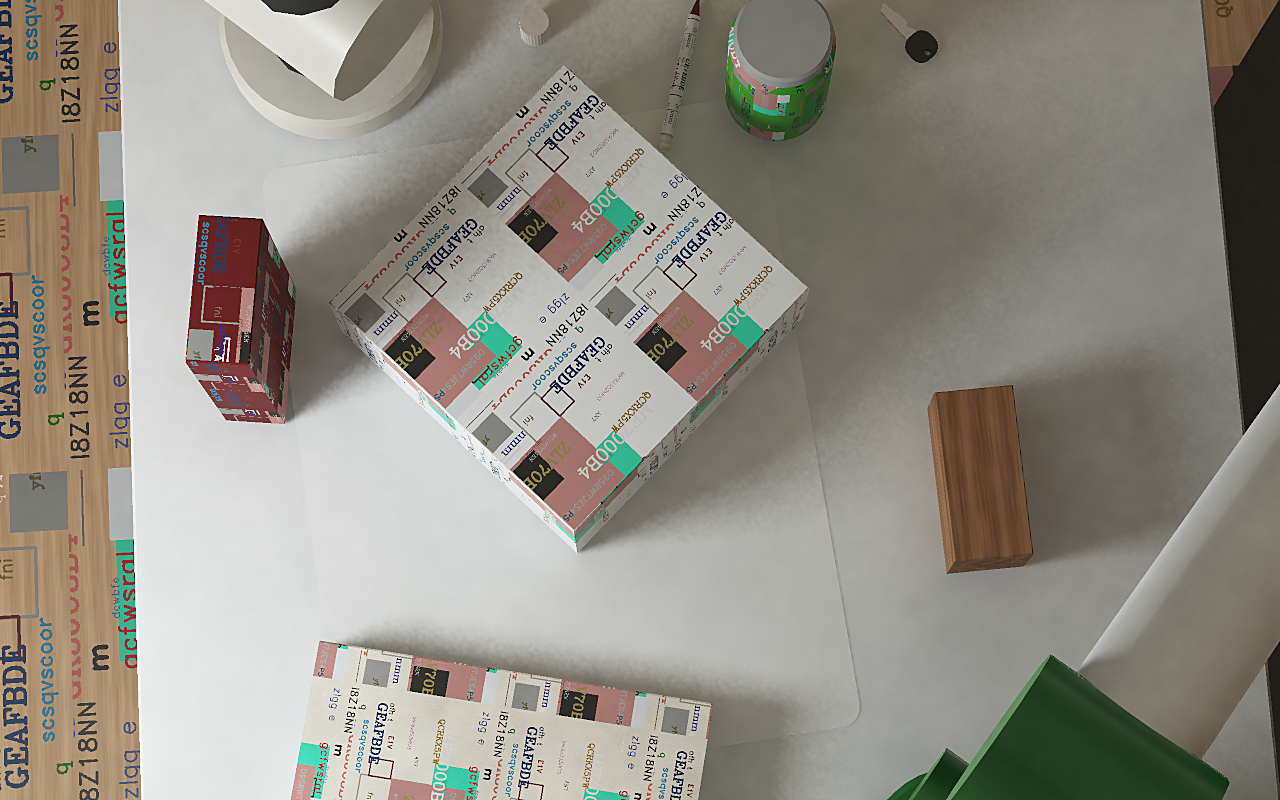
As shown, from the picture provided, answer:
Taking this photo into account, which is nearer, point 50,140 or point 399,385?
point 399,385

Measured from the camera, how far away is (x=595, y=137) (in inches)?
76.72

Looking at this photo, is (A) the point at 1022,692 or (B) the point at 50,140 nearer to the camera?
(A) the point at 1022,692

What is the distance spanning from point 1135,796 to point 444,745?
0.701m

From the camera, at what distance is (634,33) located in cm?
204.9

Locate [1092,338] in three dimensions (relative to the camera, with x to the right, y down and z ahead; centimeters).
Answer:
(28.4, -3.9, 201.0)

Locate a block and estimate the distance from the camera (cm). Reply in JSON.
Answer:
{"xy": [979, 479], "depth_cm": 193.9}

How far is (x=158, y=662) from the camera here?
1973 millimetres

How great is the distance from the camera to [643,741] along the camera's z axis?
1.927 meters

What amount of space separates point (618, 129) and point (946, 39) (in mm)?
241

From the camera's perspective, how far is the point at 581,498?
6.253 feet

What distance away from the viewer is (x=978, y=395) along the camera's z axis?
194.9 cm

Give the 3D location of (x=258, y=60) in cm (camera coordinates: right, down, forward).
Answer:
(-24.0, -21.3, 201.0)

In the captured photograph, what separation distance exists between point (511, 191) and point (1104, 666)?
69.0cm

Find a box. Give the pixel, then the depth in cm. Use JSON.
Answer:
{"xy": [570, 307], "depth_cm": 192.8}

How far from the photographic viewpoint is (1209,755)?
1960mm

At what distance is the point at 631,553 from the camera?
1.985 meters

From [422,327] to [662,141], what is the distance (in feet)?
0.702

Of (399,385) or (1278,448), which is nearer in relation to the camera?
(1278,448)
